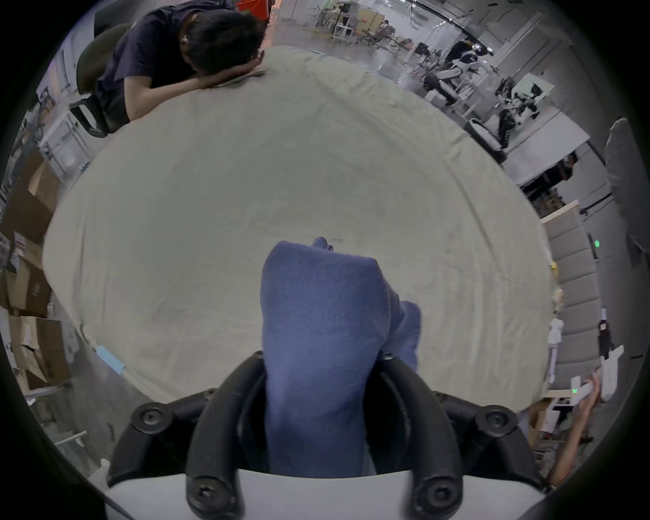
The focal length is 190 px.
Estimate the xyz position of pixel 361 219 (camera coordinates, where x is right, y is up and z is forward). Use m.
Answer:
(0.047, 0.053, 0.244)

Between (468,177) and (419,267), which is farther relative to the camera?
(468,177)

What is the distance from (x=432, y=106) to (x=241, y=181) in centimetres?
86.2

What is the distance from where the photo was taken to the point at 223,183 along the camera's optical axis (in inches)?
8.18

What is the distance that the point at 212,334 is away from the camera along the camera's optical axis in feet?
0.52

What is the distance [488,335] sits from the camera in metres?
0.25

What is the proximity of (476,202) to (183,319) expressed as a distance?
1.956ft

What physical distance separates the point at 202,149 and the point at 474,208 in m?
0.55

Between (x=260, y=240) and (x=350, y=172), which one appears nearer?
(x=260, y=240)

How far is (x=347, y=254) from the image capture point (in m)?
0.22

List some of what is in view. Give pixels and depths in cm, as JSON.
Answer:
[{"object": "green bedsheet", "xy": [246, 192], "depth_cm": 21.2}]

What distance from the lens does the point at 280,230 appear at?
0.21 metres

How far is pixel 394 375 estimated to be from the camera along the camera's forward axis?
0.07m

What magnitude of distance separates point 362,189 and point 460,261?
0.684 ft

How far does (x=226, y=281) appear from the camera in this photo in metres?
0.18

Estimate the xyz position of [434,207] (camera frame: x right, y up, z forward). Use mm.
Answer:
(195, 96, 301)

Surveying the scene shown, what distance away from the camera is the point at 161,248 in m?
0.16
